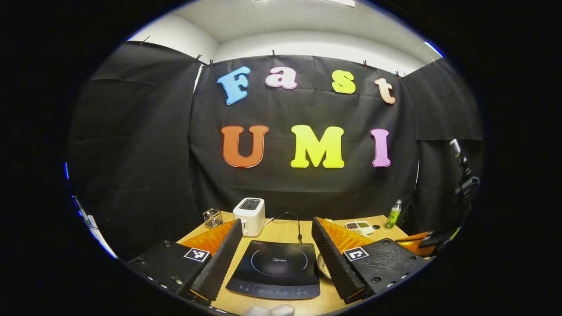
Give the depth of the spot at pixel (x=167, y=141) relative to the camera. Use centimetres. 62.9 centimetres
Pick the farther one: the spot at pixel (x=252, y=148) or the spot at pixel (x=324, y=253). the spot at pixel (x=252, y=148)
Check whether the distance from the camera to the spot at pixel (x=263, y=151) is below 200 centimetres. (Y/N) Y
